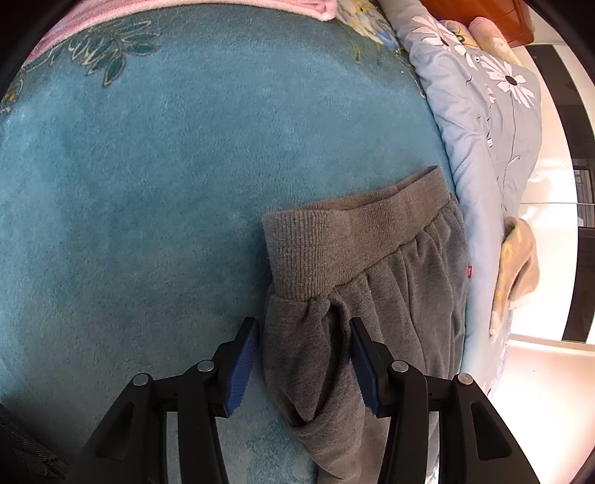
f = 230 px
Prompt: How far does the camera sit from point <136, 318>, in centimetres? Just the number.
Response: 8.9

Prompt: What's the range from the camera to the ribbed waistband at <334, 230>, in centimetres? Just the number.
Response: 11.7

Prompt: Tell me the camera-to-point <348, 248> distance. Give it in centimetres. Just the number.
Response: 12.9

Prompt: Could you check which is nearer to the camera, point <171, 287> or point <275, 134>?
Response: point <171, 287>

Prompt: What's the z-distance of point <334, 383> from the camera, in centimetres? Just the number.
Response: 10.9

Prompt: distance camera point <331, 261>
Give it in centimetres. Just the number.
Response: 11.6

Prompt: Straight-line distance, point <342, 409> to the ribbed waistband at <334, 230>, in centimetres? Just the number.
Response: 10.4

